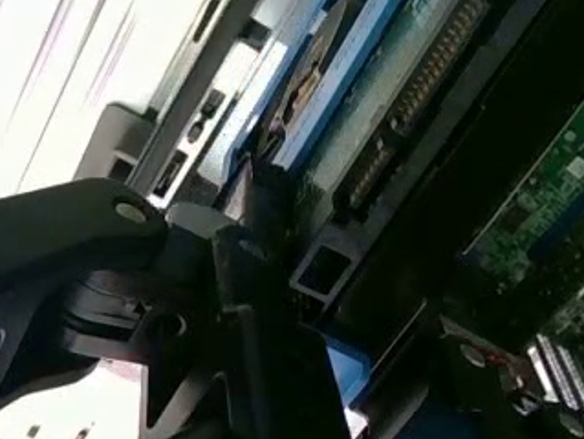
- point (171, 86) distance from lens: 49.5 cm
- distance camera to point (337, 105): 15.8 cm
- proximity winner point (478, 214) vs point (509, 267): point (478, 214)
- closer to viewer point (90, 321) vs point (341, 180): point (90, 321)
- spatial distance point (478, 214) to point (509, 267): 42.7 cm
- point (43, 403) observed depth: 63.2 cm
